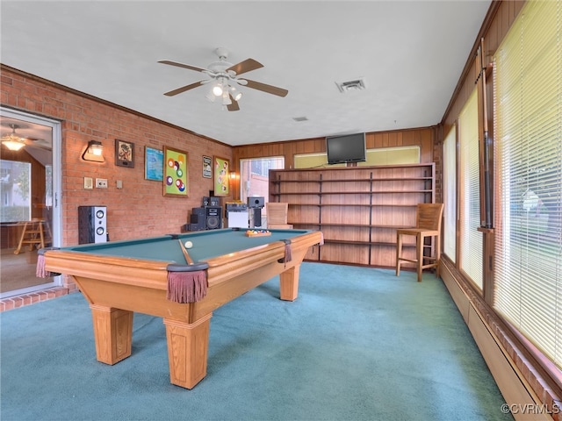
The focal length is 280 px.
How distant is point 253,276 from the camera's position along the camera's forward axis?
214 centimetres

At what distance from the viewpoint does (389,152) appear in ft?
18.5

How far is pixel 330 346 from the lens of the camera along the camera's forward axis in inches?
84.7

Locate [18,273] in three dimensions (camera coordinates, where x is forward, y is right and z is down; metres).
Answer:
(3.53, -3.30, 0.79)

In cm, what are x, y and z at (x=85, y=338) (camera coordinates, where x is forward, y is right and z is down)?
(229, -159, 105)

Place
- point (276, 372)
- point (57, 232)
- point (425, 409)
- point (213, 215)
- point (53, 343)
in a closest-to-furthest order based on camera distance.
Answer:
point (425, 409) → point (276, 372) → point (53, 343) → point (57, 232) → point (213, 215)

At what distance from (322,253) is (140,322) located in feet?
12.3

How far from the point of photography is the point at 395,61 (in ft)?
9.52

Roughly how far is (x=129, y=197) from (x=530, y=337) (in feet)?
15.6

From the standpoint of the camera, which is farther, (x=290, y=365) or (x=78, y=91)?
(x=78, y=91)

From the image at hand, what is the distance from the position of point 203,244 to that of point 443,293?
3.03 metres

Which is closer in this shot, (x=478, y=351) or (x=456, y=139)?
(x=478, y=351)

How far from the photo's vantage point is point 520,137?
1652 millimetres

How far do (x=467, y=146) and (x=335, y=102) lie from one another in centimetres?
179

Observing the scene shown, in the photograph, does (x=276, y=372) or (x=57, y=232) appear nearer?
(x=276, y=372)

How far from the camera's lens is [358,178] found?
544 centimetres

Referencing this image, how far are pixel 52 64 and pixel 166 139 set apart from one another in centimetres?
217

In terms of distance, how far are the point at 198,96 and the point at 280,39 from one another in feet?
5.61

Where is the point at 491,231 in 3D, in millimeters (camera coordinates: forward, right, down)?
(1883, 1410, 144)

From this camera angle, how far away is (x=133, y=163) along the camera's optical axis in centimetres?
444

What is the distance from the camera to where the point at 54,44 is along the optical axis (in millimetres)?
2596

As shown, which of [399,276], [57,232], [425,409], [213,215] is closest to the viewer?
[425,409]

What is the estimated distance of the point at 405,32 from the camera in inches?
94.5
